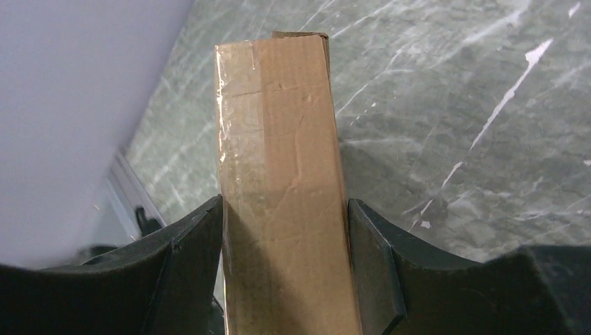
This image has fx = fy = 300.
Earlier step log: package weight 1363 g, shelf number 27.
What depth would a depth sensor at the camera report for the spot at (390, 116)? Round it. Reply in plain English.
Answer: The distance between the camera and the spot at (390, 116) comes out to 30 cm.
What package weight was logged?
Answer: The logged package weight was 1363 g.
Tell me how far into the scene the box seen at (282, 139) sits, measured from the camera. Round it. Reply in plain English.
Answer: The box seen at (282, 139) is at a depth of 15 cm.
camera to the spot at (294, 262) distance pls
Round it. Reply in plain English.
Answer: Measured from the camera, the spot at (294, 262) is 13 cm away.
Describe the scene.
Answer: A long brown cardboard box with clear tape on it sits between two black gripper fingers. Behind it is a grey-green marbled surface with white veins. A pale, blurry surface fills the left side.
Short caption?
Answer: Taped cardboard box between gripper fingers
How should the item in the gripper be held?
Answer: Grip it gently but firmly by its sides so the cardboard isn't crushed.
